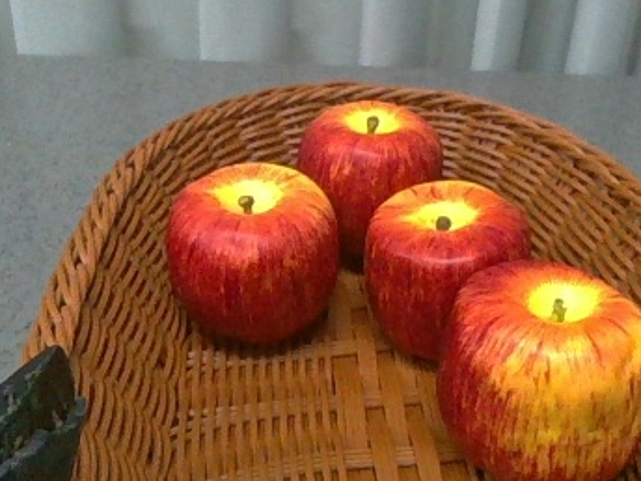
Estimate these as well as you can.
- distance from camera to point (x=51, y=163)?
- 470 mm
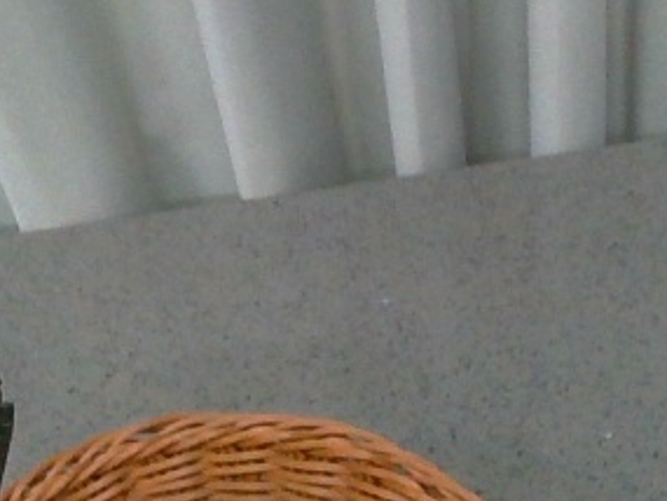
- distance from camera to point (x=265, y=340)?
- 479 mm
